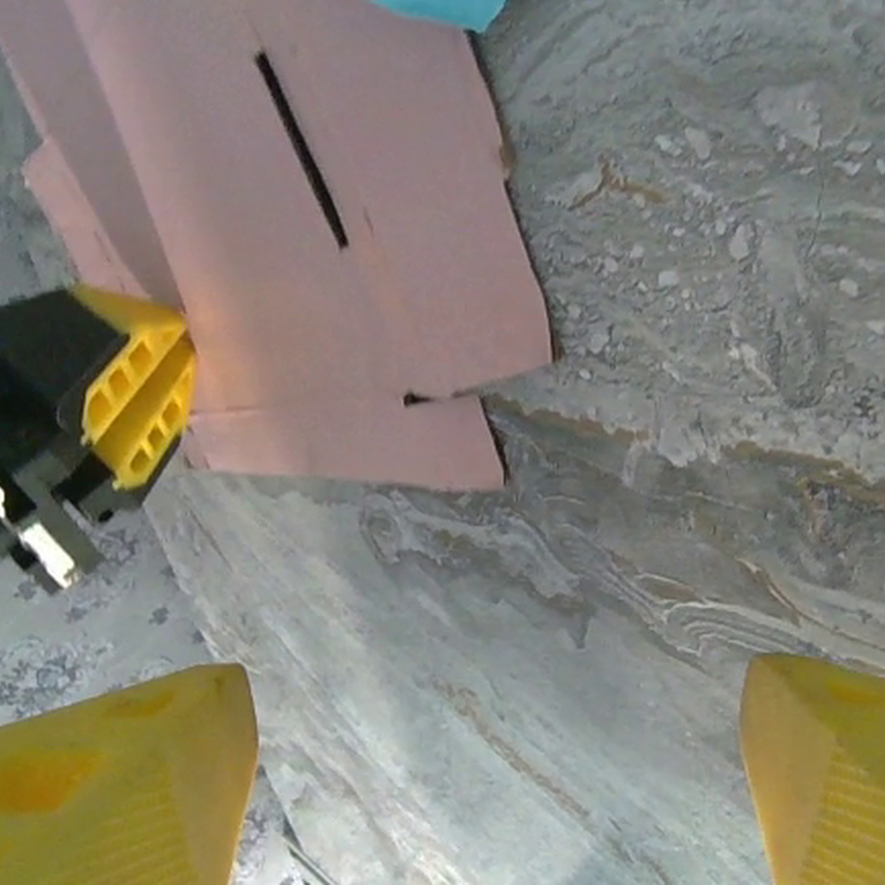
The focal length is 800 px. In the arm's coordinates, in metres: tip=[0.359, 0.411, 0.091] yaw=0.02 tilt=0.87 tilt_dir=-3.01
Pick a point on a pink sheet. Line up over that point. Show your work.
Pink sheet: at (131, 13)
Where the gripper would land: (810, 469)
Offset right in the image ≈ -0.239 m
Offset up in the image ≈ 0.060 m
Image right, in the arm's axes = (cos(yaw), sin(yaw)) = (cos(0.02), sin(0.02)) = (1.000, 0.020)
Image up, in the arm's axes = (-sin(yaw), cos(yaw)) = (-0.020, 1.000)
Move = offset right × image right + offset up × image up = -0.239 × (1.000, 0.020) + 0.060 × (-0.020, 1.000) = (-0.240, 0.055) m
Goal = tip + move = (0.359, 0.411) + (-0.240, 0.055) = (0.119, 0.466) m
Distance to move = √((-0.240)² + 0.055²) = 0.246 m
Lined up already (within 0.02 m)? 0.246 ≥ 0.02, so no
